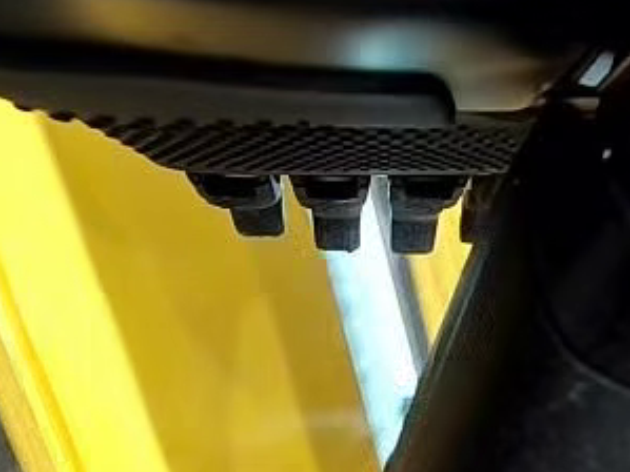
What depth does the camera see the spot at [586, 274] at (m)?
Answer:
0.058 meters
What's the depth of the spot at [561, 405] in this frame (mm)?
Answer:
62 millimeters
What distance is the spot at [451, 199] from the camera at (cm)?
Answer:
13.8 centimeters
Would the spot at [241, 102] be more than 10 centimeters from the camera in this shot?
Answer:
No
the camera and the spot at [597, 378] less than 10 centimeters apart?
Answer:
Yes
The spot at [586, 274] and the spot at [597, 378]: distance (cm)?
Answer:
1.1 centimeters
